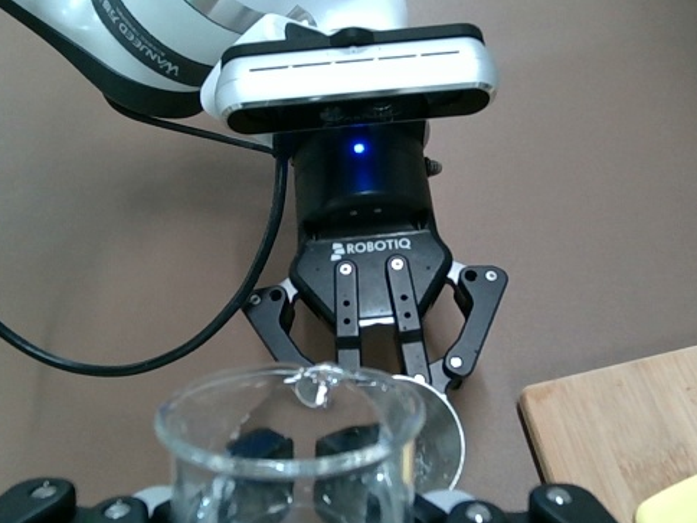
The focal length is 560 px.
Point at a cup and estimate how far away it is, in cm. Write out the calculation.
Pixel: (313, 504)
Edge pixels: (173, 481), (414, 481)
Size in the image = 414 - 173 = 241 px
Actual size ~ 5.1 cm
Depth = focal length * actual size / size in the image = 560 * 5.1 / 241 = 11.9 cm
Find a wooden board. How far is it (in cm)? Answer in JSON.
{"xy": [627, 430], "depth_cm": 29.2}
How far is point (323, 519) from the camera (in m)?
0.11
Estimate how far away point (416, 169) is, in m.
0.24
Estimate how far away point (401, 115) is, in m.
0.21
